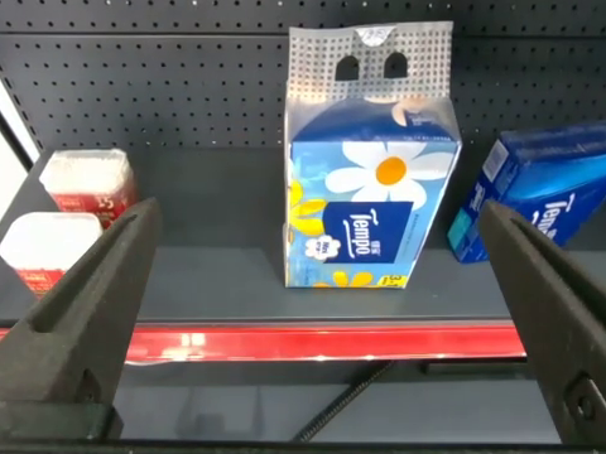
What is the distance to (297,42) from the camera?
31.4 cm

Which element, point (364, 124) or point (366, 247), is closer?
point (364, 124)

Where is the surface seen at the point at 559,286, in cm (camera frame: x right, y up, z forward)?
(5.6, -1.3, 9.2)

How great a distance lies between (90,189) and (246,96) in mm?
240

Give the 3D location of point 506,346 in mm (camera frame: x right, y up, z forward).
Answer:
(225, -132, 468)

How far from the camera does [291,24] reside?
500 mm

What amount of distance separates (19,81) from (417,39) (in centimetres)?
50.7

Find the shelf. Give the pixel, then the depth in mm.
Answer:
(261,341), 442 mm

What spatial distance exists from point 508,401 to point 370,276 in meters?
0.514

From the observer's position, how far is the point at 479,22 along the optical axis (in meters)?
0.509

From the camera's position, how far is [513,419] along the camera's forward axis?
0.752m

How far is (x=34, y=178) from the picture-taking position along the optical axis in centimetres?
57.0

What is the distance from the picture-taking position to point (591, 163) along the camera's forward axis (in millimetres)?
415

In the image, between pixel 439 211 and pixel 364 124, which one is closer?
pixel 364 124

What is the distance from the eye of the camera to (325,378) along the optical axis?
31.45 inches

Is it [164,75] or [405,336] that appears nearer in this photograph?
[405,336]

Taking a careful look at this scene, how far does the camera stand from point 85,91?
1.795 feet

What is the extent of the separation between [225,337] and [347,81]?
0.281 metres
